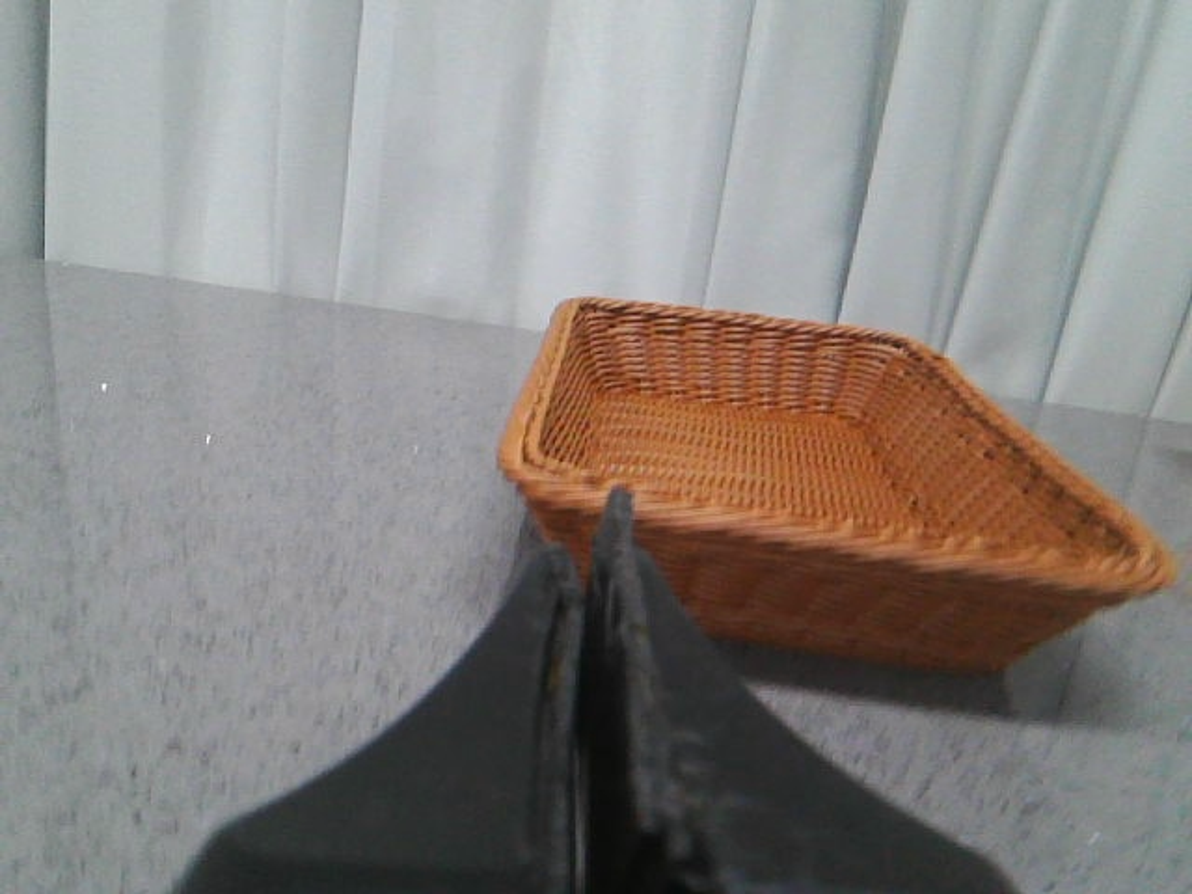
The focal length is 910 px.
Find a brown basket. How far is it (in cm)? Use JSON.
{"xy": [839, 498], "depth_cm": 47.7}
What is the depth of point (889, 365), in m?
0.60
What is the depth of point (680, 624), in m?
0.09
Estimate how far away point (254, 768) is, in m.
0.26
